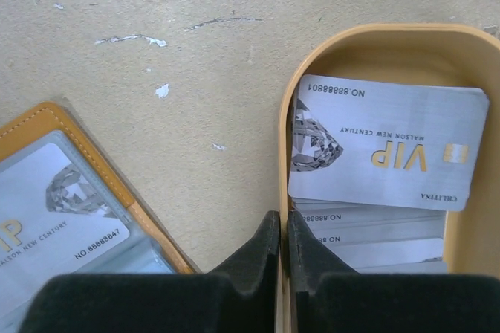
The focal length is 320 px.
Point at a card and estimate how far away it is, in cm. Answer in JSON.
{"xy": [386, 137], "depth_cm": 14.3}
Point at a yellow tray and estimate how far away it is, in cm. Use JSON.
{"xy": [432, 53], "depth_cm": 14.6}
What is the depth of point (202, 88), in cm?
15.4
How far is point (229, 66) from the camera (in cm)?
15.4
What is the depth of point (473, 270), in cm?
16.5
